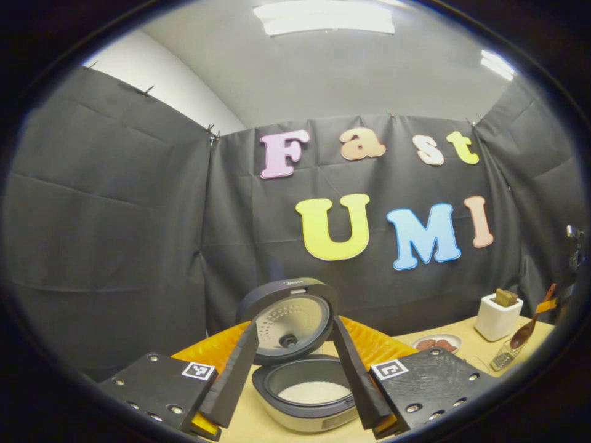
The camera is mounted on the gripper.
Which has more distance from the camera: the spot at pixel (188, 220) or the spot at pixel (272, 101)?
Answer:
spot at pixel (272, 101)
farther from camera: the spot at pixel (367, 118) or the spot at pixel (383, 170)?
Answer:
spot at pixel (367, 118)
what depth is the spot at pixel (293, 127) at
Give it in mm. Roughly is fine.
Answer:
1193
